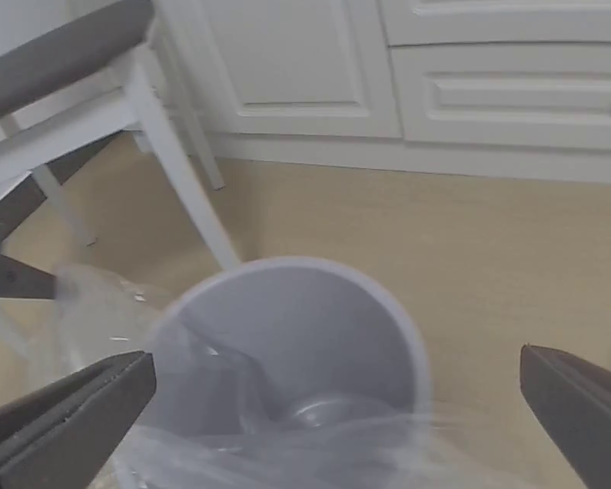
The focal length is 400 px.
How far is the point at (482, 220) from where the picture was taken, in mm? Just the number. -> 616
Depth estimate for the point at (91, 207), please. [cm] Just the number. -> 97.3
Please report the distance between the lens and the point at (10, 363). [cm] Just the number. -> 66.5
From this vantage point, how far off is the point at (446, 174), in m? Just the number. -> 0.707
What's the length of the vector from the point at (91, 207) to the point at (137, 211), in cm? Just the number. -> 17.7
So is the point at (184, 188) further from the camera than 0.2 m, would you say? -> Yes.
